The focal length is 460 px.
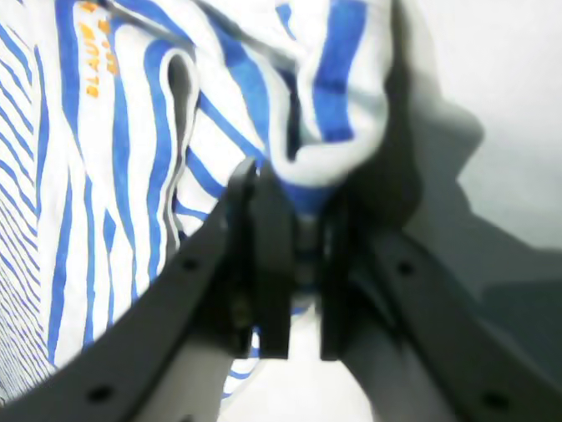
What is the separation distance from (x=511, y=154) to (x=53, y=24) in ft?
0.487

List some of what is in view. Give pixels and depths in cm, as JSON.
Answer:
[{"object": "T-shirt", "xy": [94, 58], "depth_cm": 15.1}]

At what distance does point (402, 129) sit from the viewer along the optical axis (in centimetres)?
11.1

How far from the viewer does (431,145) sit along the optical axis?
107 millimetres

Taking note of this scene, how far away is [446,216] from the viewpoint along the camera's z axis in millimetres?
110

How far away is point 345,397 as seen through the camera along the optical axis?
0.484ft

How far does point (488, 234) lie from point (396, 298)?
0.133 ft

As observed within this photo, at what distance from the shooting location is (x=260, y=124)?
11.3cm

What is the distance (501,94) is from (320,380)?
10.6 cm

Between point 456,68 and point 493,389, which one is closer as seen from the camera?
point 493,389

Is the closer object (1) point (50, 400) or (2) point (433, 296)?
(1) point (50, 400)

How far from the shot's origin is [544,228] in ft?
0.312

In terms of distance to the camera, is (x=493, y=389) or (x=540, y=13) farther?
(x=540, y=13)

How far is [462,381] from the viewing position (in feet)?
0.193

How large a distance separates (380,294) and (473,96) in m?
0.049

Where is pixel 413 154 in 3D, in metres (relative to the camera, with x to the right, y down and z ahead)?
(0.032, -0.014, 0.111)

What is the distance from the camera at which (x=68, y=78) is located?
0.538 feet

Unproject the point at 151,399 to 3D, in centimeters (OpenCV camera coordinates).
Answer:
(-1.6, 2.4, 5.8)
